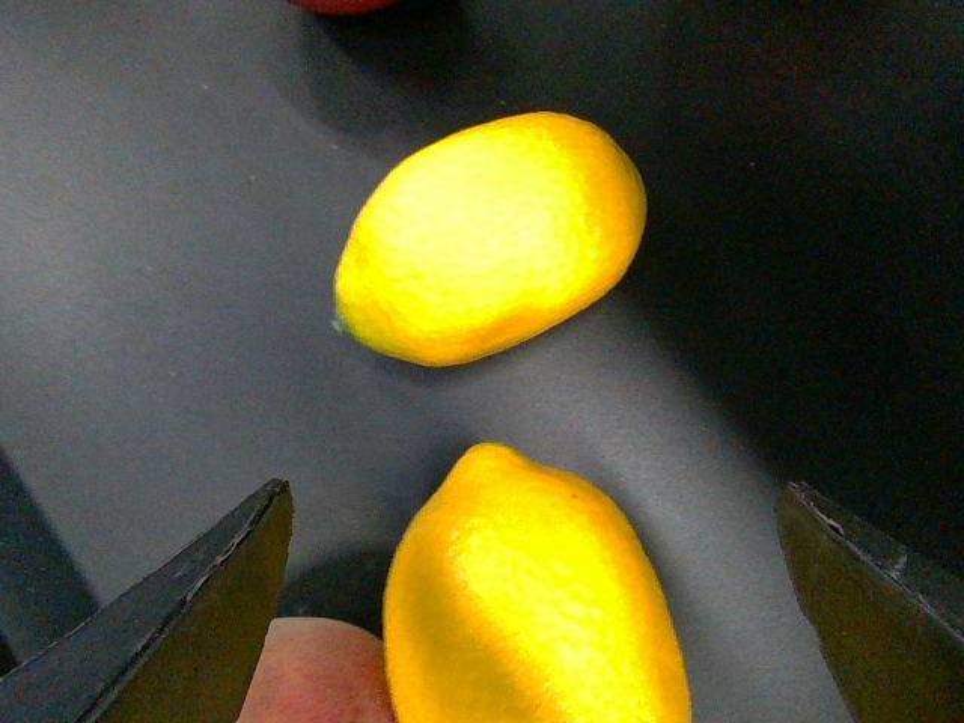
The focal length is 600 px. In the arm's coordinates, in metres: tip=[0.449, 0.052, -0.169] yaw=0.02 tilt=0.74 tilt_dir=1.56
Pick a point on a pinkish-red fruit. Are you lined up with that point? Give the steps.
Pinkish-red fruit: pixel (308, 671)
Spot straight below the gripper: (515, 502)
Error right in the picture ≈ -0.042 m
Error up in the picture ≈ -0.034 m
Picture right, in the arm's axes = (cos(yaw), sin(yaw)) = (cos(0.02), sin(0.02)) = (1.000, 0.020)
Picture up, in the arm's axes = (-sin(yaw), cos(yaw)) = (-0.020, 1.000)
Move = error right × picture right + error up × picture up = -0.042 × (1.000, 0.020) + (-0.034) × (-0.020, 1.000) = (-0.041, -0.035) m
New position = tip + move = (0.449, 0.052) + (-0.041, -0.035) = (0.408, 0.017) m
Distance to move = √((-0.041)² + (-0.035)²) = 0.054 m
Lined up (within 0.02 m)? 0.054 ≥ 0.02, so no
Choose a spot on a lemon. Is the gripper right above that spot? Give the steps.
Lemon: pixel (536, 595)
Spot straight below the gripper: (515, 502)
Error right in the picture ≈ 0.004 m
Error up in the picture ≈ -0.017 m
Picture right, in the arm's axes = (cos(yaw), sin(yaw)) = (cos(0.02), sin(0.02)) = (1.000, 0.020)
Picture up, in the arm's axes = (-sin(yaw), cos(yaw)) = (-0.020, 1.000)
Move = error right × picture right + error up × picture up = 0.004 × (1.000, 0.020) + (-0.017) × (-0.020, 1.000) = (0.004, -0.017) m
New position = tip + move = (0.449, 0.052) + (0.004, -0.017) = (0.453, 0.035) m
Distance to move = √(0.004² + (-0.017)²) = 0.017 m
Lined up (within 0.02 m)? 0.017 < 0.02, so yes
